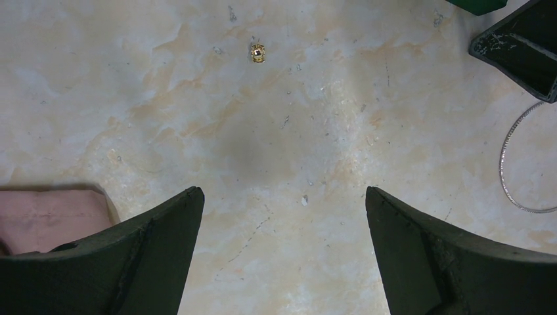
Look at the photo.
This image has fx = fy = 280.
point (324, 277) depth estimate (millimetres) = 244
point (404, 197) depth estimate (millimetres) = 241
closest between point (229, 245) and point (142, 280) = point (142, 280)
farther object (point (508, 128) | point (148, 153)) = point (508, 128)
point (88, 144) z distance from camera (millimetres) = 194
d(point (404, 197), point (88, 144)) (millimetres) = 247
